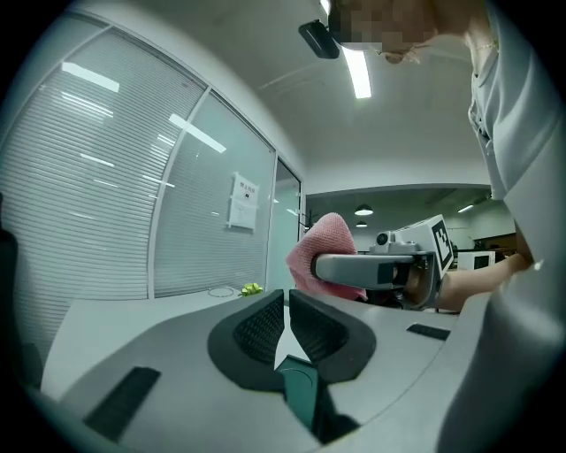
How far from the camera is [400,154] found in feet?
5.581

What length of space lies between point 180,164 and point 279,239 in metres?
1.343

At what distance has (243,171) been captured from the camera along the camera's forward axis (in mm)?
1103

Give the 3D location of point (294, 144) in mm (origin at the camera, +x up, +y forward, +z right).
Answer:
(1361, 2057, 198)

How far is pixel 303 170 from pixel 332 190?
25.38 inches

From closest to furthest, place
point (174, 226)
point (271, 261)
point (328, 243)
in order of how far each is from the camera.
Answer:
point (328, 243) < point (174, 226) < point (271, 261)

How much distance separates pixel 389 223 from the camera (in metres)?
2.922

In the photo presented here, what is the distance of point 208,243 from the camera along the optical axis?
2.723 ft

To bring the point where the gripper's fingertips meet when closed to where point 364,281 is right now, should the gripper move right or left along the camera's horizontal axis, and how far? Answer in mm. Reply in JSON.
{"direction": "right", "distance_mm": 67}

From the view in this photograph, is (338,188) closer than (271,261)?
No

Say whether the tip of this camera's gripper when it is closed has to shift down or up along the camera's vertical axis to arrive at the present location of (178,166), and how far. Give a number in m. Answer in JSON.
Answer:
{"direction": "up", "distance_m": 0.400}

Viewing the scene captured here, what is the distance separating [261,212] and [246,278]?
0.636 m

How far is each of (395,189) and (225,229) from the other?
2.501 m

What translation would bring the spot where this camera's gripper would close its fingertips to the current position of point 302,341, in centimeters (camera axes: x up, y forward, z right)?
(-3.9, -2.4, 0.8)

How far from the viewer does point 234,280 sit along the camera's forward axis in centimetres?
100.3

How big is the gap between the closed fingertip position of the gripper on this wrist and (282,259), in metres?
1.703

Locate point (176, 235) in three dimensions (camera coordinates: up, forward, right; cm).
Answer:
(-6.3, 64.8, -61.6)

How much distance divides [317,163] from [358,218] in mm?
1951

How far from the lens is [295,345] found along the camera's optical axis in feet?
1.209

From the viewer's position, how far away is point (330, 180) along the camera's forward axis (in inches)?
86.79

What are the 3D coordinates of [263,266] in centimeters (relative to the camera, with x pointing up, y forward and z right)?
(-42.9, 131.9, -20.6)

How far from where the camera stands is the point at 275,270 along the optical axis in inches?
62.80

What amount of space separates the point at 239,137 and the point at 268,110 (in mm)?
839

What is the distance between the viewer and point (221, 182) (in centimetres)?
91.7

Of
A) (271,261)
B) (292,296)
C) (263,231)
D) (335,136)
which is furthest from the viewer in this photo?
(335,136)

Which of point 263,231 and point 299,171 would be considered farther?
point 299,171

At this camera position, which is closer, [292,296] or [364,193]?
[292,296]
